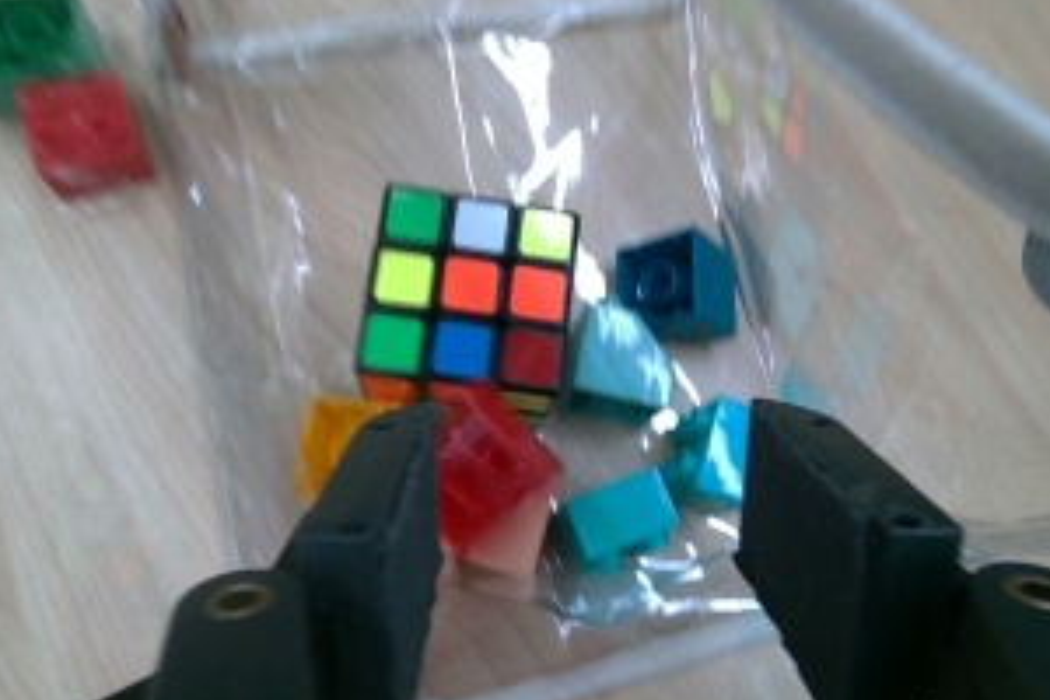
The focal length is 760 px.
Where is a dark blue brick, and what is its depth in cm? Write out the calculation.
Position in the image: (677, 285)
Edge pixels: (617, 285), (736, 285)
Apparent size = 736 - 617 = 119 px
Real size: about 4.1 cm
Depth = focal length * real size / apparent size = 760 * 4.1 / 119 = 26.2 cm
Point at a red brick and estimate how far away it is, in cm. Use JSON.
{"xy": [495, 484], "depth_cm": 20.7}
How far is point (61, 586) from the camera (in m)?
0.230
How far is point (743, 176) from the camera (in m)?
0.297
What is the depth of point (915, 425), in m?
0.284
